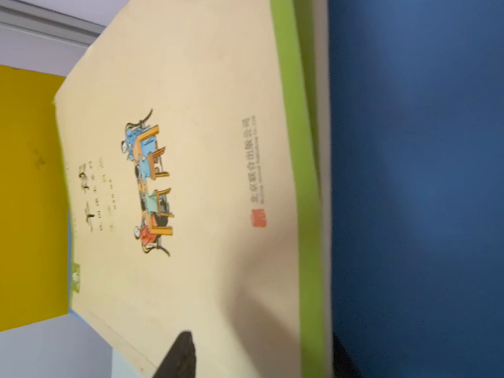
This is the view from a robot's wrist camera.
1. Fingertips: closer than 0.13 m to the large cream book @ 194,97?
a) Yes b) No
a
